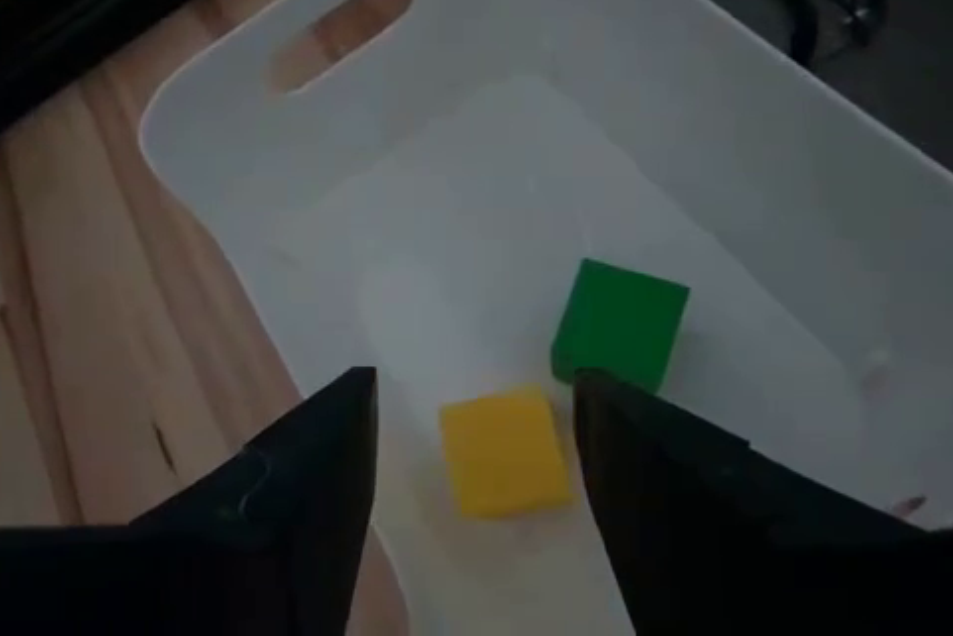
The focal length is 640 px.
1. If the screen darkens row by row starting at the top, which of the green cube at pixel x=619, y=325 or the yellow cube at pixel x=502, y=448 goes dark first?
The green cube.
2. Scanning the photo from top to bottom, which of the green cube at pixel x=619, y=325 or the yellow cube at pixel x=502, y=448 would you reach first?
The green cube.
